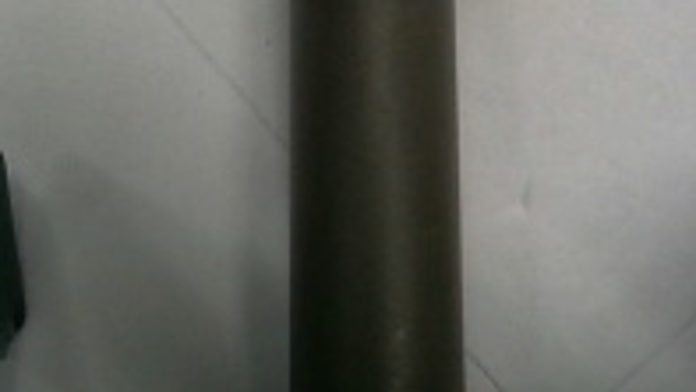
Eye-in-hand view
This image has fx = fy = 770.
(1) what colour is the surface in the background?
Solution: light grey
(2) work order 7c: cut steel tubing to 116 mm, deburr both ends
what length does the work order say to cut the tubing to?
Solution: the work order says to cut it to 116 mm.
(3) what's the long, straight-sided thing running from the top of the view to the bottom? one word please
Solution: cylinder
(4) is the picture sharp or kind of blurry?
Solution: it's kind of blurry and grainy, with dim lighting.
(5) Find the distance between the spot @ column 379, row 248 and the camera.
Solution: 8.2 centimetres
